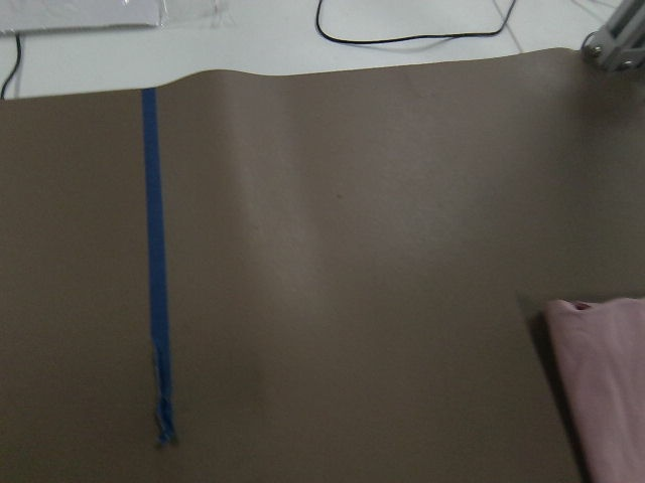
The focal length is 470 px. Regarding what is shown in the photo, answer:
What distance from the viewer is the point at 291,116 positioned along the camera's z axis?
1.134 ft

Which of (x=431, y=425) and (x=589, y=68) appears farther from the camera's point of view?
(x=589, y=68)

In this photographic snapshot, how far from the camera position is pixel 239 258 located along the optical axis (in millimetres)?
291

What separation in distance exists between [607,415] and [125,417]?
27.0 cm

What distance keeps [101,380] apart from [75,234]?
9.3cm

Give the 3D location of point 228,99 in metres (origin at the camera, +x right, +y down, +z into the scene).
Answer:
(-0.070, -0.107, 0.345)

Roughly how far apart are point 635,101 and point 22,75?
570mm

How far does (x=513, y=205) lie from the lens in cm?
33.0

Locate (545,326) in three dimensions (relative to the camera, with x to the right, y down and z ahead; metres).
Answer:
(0.139, 0.051, 0.292)

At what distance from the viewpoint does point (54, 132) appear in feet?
1.049

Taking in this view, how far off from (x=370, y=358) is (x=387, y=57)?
0.387 m

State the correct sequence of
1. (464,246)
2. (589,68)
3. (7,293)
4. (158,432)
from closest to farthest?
(158,432), (7,293), (464,246), (589,68)

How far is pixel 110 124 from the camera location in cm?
32.7

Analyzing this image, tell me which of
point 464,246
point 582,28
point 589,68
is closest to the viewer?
point 464,246

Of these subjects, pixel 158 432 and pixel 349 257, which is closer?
pixel 158 432

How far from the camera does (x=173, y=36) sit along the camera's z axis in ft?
1.688

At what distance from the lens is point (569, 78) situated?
392mm

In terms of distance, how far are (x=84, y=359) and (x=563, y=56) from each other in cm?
43.3

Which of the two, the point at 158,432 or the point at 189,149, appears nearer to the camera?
the point at 158,432

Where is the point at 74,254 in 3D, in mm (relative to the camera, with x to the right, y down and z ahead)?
(-150, 6, 282)

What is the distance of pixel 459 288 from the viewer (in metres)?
0.298

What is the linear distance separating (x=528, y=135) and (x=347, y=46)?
0.857 feet

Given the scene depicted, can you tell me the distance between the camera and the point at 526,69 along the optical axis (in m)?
0.393
